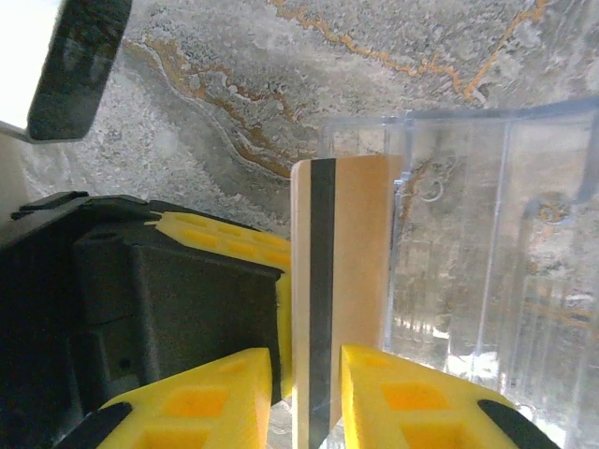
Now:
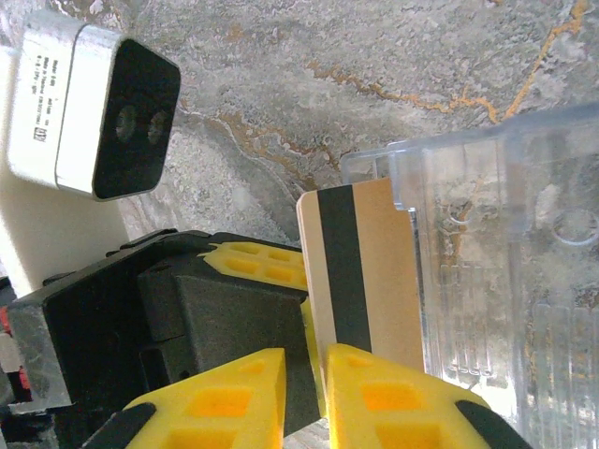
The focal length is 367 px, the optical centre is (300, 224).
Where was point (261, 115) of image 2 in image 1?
[204, 49]
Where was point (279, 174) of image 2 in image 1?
[220, 120]
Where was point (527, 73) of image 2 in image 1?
[492, 50]
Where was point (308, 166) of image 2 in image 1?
[257, 114]
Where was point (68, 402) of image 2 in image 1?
out of view
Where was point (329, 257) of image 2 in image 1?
moved
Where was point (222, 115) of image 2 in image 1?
[150, 41]
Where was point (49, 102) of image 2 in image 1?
out of view
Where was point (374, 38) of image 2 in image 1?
out of view
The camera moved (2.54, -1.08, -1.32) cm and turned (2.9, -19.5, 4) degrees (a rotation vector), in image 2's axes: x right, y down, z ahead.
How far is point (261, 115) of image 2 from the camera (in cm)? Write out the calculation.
In image 1: (204, 49)
Lens distortion: small
With the camera's turn undone = (204, 49) rotated by (-2.9, 19.5, -4) degrees = (321, 79)
Shift in x = 321 − 261 = 60 px
Pixels from centre = 321 − 300 = 21 px
Depth = (focal length × move right − pixels from centre × move ahead) / shift = (367 × 2.54 − 21 × (-1.32)) / 60 = (932.18 − (-27.72)) / 60 = 959.9 / 60 = 16.0 cm
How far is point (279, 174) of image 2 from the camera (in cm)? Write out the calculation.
In image 1: (220, 120)
Lens distortion: small
With the camera's turn undone = (220, 120) rotated by (-2.9, 19.5, -4) degrees = (340, 143)
Shift in x = 340 − 279 = 61 px
Pixels from centre = 340 − 300 = 40 px
Depth = (focal length × move right − pixels from centre × move ahead) / shift = (367 × 2.54 − 40 × (-1.32)) / 61 = (932.18 − (-52.8)) / 61 = 984.98 / 61 = 16.1 cm
